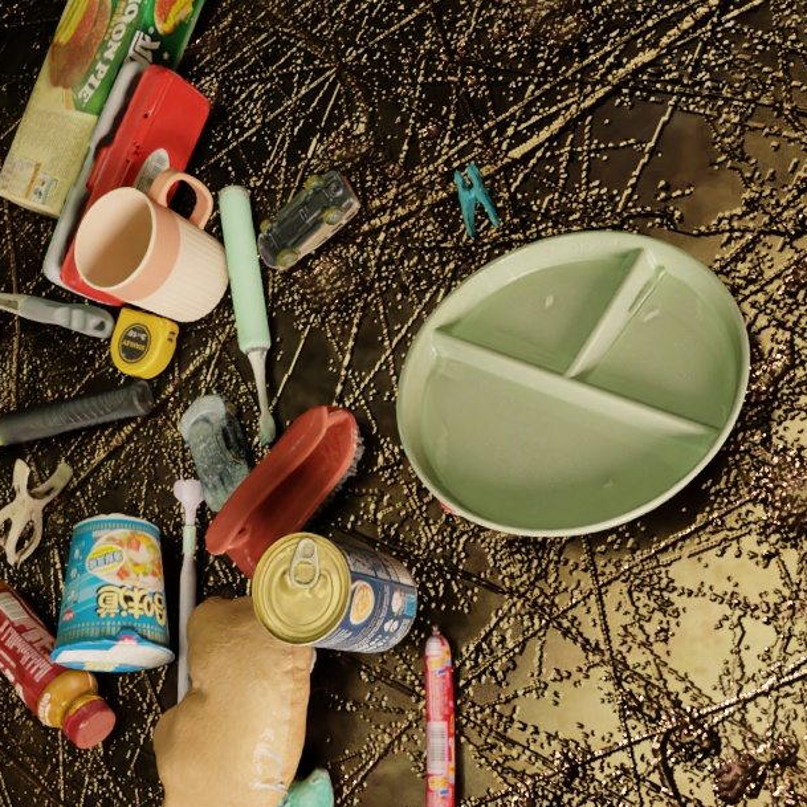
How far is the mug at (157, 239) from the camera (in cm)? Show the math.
Edge pixels: (170, 168), (170, 319)
Real span ≈ 12.4 cm
Span in pixels = 319 − 168 = 151 px
Focal length ≈ 1220 px
Distance from the camera = focal length × real span ÷ span in pixels = 1220 × 12.4 ÷ 151 = 100.2 cm
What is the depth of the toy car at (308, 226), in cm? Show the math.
Edge pixels: (347, 181), (264, 265)
Real span ≈ 9.4 cm
Span in pixels = √((347 − 264)² + (265 − 181)²) = 118 px
Distance from the camera = focal length × real span ÷ span in pixels = 1220 × 9.4 ÷ 118 = 97.2 cm
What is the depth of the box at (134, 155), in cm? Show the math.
Edge pixels: (172, 71), (74, 292)
Real span ≈ 20.8 cm
Span in pixels = √((172 − 74)² + (292 − 71)²) = 242 px
Distance from the camera = focal length × real span ÷ span in pixels = 1220 × 20.8 ÷ 242 = 104.9 cm
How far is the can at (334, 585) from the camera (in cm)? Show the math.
Edge pixels: (250, 592), (416, 592)
Real span ≈ 11.6 cm
Span in pixels = 416 − 250 = 166 px
Distance from the camera = focal length × real span ÷ span in pixels = 1220 × 11.6 ÷ 166 = 85.3 cm
